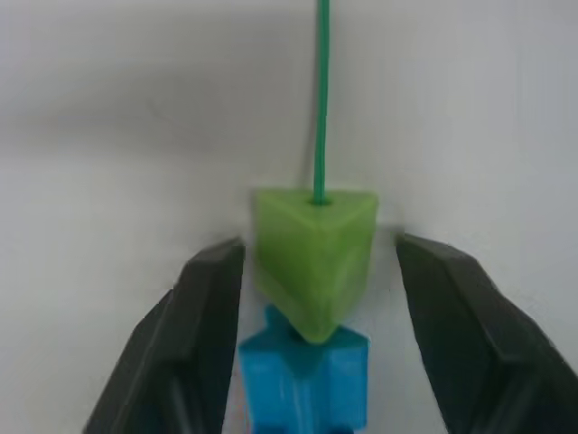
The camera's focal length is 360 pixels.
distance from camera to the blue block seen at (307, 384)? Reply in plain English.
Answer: The blue block seen at (307, 384) appears at a camera distance of 3.3 inches.
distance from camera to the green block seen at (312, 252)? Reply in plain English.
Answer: The green block seen at (312, 252) appears at a camera distance of 3.1 inches.
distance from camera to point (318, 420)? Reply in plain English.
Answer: Point (318, 420) appears at a camera distance of 3.5 inches.
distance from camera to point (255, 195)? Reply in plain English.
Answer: Point (255, 195) appears at a camera distance of 4.0 inches.
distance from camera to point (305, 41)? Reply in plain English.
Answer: Point (305, 41) appears at a camera distance of 3.6 inches.
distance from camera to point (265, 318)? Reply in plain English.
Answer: Point (265, 318) appears at a camera distance of 4.0 inches.
